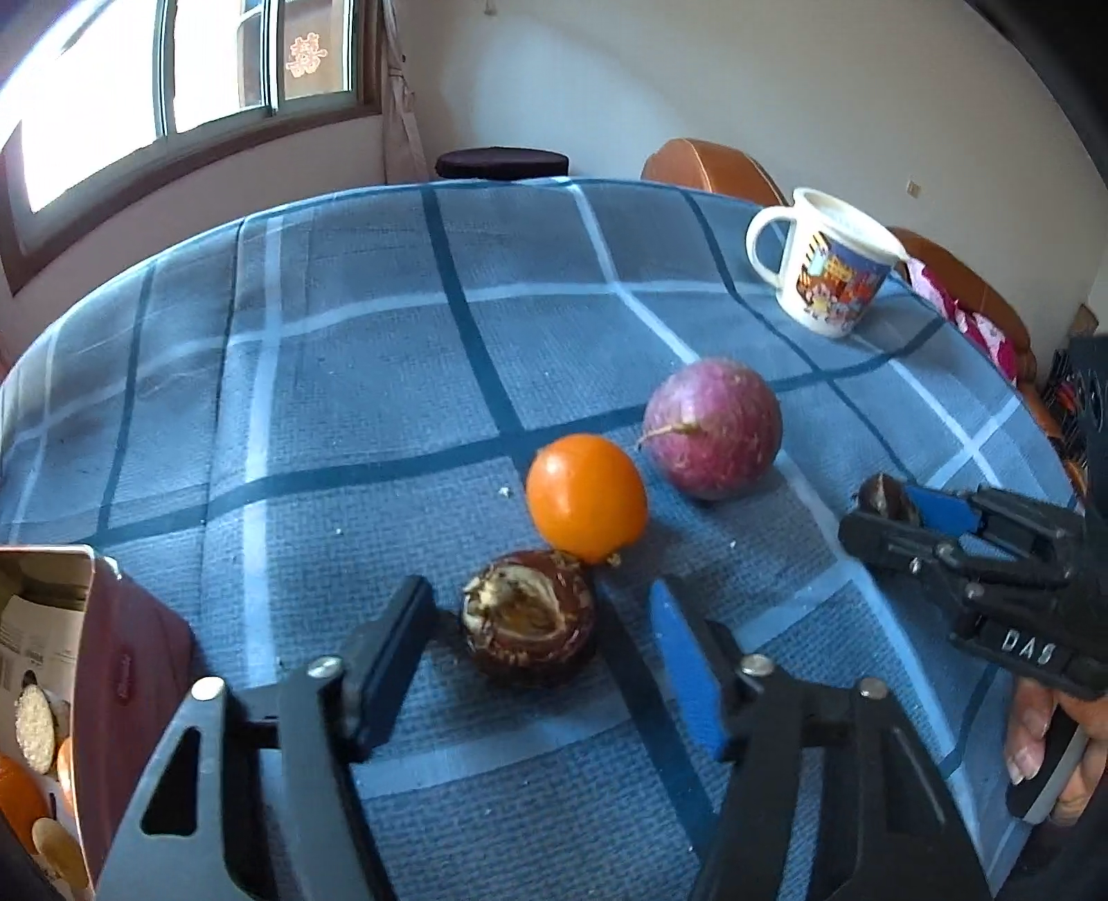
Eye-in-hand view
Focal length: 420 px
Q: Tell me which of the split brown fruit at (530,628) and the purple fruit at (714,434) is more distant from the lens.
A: I think the purple fruit.
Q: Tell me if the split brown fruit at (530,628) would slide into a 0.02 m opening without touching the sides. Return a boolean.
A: false
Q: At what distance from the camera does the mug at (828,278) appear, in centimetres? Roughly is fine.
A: 23 cm.
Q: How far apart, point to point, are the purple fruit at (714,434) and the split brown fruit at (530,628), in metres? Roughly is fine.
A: Close to 0.08 m.
